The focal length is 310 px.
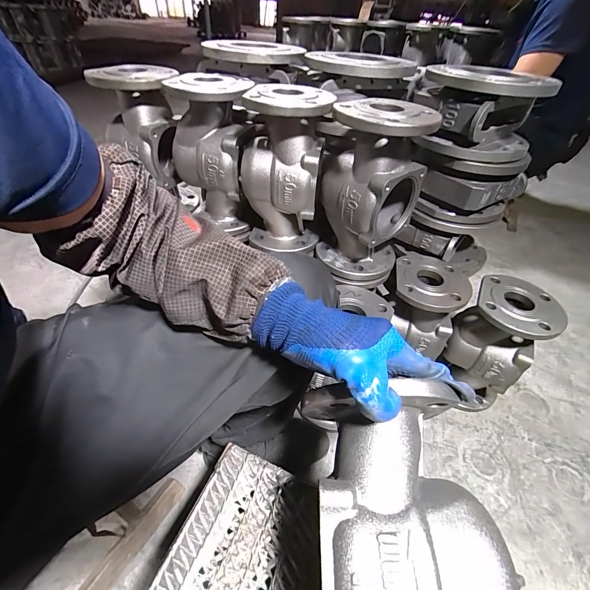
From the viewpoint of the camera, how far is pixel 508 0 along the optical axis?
3.664 ft

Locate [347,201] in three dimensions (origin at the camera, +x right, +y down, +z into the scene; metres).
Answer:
(0.088, -0.156, 0.527)

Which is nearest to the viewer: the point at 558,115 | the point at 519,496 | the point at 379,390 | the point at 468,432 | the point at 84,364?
the point at 379,390

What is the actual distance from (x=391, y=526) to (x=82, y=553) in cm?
54.5

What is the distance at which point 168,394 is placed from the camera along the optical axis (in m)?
0.305

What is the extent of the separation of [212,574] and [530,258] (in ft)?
4.339

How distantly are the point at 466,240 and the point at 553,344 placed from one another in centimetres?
40.4

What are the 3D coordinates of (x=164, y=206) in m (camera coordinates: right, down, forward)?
(-0.117, -0.079, 0.282)

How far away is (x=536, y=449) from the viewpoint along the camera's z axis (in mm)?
653

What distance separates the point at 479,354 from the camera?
0.631 m

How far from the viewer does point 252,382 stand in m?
0.315

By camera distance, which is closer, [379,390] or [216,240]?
[379,390]

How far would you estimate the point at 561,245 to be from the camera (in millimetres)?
1179

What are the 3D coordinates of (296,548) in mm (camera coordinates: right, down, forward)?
(1, 292, 363)

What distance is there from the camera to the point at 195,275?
25.8cm

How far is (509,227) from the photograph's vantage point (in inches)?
51.51

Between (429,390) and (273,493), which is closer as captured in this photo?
(429,390)

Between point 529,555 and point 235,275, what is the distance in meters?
0.689

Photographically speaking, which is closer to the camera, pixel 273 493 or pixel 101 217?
pixel 101 217

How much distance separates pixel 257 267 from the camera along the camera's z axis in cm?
25.5

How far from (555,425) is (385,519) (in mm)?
690

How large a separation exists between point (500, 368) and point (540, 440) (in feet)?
0.689

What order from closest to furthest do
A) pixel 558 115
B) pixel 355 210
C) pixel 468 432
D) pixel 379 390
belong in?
pixel 379 390, pixel 355 210, pixel 468 432, pixel 558 115
